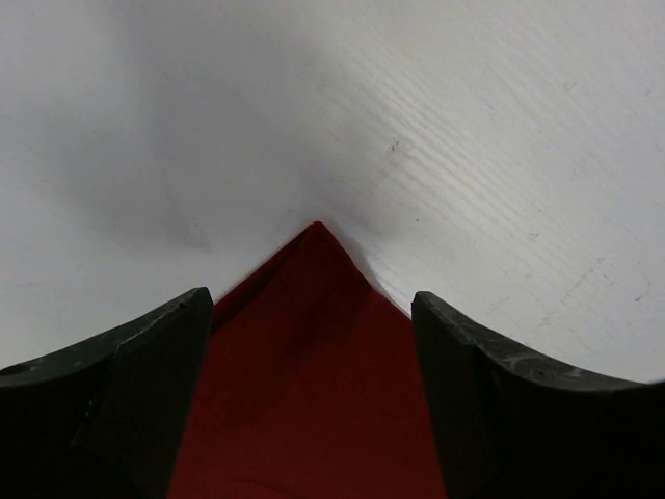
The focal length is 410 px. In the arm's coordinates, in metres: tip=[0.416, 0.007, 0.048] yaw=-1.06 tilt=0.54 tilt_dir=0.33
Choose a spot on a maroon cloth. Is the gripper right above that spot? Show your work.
Maroon cloth: pixel (310, 405)
Where the gripper would land: (306, 270)
Offset right in the picture ≈ 0.000 m
Offset up in the picture ≈ -0.073 m
Picture right, in the arm's axes = (cos(yaw), sin(yaw)) = (cos(-1.06), sin(-1.06)) = (0.489, -0.872)
Picture up, in the arm's axes = (-sin(yaw), cos(yaw)) = (0.872, 0.489)
Move = offset right × picture right + offset up × picture up = 0.000 × (0.489, -0.872) + (-0.073) × (0.872, 0.489) = (-0.064, -0.036) m
Target = tip + move = (0.416, 0.007) + (-0.064, -0.036) = (0.352, -0.029) m
Distance to move = √((-0.064)² + (-0.036)²) = 0.073 m
Lined up (within 0.02 m)? 0.073 ≥ 0.02, so no
